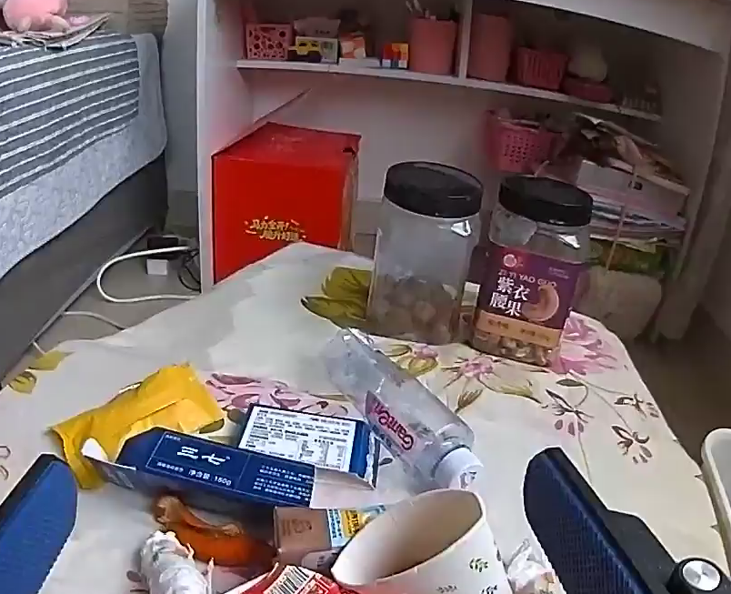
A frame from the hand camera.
### What distance is the tipped paper cup from the camera at, in mm? Leave out the unit.
239

### Locate the floral-cloth table with one point.
(567, 413)

### Estimate the real-world distance between the spot at pixel (655, 200) and the blue box at (240, 472). In mm, please. Leave out the unit.
977

